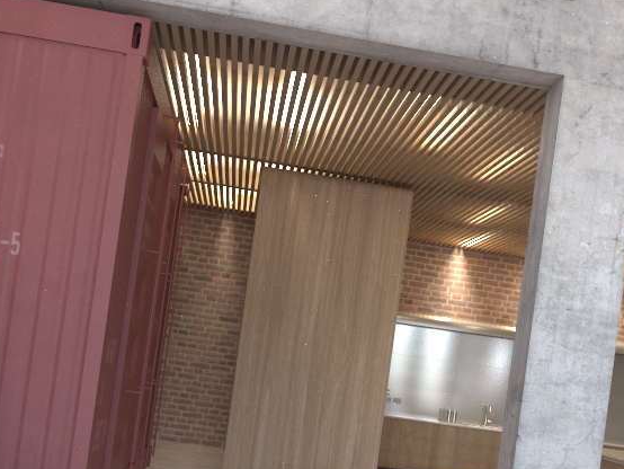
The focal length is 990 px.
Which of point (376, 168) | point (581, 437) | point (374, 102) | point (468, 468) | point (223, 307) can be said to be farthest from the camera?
point (223, 307)

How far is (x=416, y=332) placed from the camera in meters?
13.2

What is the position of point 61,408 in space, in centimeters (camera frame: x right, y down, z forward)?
(-141, 98, 557)

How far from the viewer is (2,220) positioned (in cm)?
568

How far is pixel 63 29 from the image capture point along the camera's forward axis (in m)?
5.81

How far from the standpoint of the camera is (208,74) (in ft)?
26.0

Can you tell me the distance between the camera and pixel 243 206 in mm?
12779

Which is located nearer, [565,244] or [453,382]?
[565,244]

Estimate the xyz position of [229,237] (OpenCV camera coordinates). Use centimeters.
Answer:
(-112, 5, 1356)

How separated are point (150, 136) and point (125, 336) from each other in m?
1.35

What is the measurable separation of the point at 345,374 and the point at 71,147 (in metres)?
4.48

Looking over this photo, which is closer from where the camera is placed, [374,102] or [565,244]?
[565,244]

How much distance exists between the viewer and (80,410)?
5.56m

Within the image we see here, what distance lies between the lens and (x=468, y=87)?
6435 millimetres

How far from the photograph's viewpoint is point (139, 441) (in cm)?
862

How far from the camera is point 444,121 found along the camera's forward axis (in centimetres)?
744

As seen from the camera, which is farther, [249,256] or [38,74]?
[249,256]

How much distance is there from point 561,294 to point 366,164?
3.68m

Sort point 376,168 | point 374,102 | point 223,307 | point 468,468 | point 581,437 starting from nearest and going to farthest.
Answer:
1. point 581,437
2. point 374,102
3. point 376,168
4. point 468,468
5. point 223,307

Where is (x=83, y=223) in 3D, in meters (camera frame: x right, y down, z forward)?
(-1.29, -0.05, 5.71)

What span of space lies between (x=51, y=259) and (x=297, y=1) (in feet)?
6.63

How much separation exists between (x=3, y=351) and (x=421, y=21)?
9.94 feet

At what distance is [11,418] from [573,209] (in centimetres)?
345
